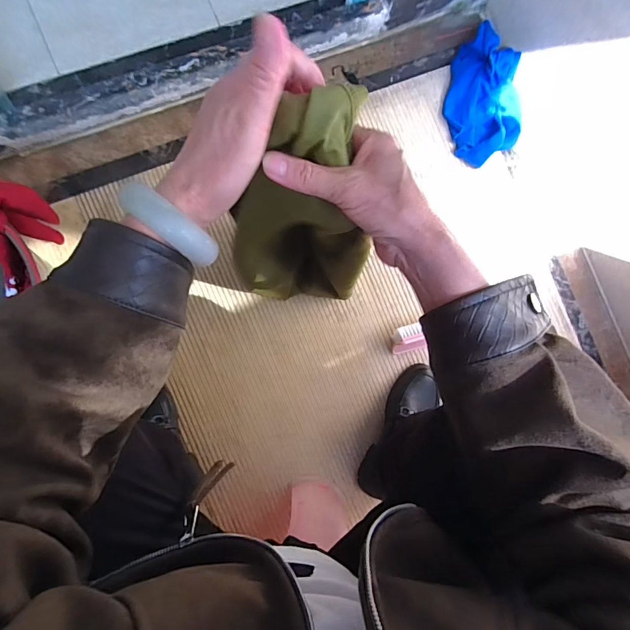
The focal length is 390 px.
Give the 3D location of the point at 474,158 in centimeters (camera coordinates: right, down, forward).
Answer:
(30.3, -29.8, 74.0)

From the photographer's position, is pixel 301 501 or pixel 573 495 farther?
pixel 301 501

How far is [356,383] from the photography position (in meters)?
0.70

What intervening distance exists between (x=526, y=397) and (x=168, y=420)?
0.53 m

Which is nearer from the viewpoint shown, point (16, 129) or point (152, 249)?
point (152, 249)

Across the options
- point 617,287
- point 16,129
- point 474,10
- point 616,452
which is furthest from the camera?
point 474,10

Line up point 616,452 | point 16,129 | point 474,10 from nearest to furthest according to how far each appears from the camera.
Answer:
point 616,452, point 16,129, point 474,10

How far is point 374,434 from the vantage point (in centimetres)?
69.6

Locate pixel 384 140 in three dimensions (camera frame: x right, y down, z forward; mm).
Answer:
(47, -118, 262)

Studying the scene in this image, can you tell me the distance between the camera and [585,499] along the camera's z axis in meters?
0.23

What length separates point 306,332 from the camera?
0.69 meters

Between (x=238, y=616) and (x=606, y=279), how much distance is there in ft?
2.69

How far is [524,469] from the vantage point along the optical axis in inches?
9.42

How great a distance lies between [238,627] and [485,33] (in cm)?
96.7

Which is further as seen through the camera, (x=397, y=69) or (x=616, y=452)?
(x=397, y=69)

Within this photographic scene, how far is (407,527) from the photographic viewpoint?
0.859ft

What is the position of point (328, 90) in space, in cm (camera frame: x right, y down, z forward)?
(0.8, -13.6, 23.6)

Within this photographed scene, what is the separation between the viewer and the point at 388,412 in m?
0.68

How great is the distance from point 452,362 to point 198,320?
1.629ft

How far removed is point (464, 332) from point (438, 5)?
2.753ft

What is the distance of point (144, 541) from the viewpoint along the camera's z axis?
32.5cm

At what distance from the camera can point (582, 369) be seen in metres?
0.24

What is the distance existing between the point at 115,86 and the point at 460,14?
2.250ft
